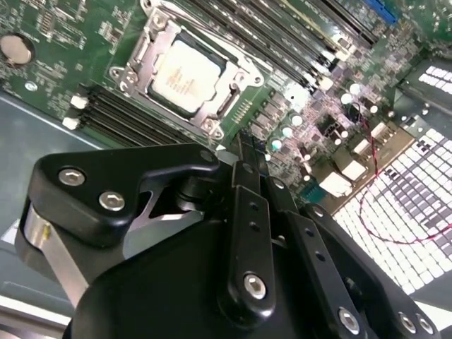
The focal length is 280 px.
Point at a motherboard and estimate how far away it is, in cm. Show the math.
Pixel: (132, 73)
Edge pixels: (22, 100), (393, 100)
Apparent size = 393 − 22 = 371 px
Physical size ≈ 30.1 cm
Distance = focal length × physical size ÷ apparent size = 280 × 30.1 ÷ 371 = 22.7 cm
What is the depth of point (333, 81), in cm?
20.2
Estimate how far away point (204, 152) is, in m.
0.115
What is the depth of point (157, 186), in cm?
9.5
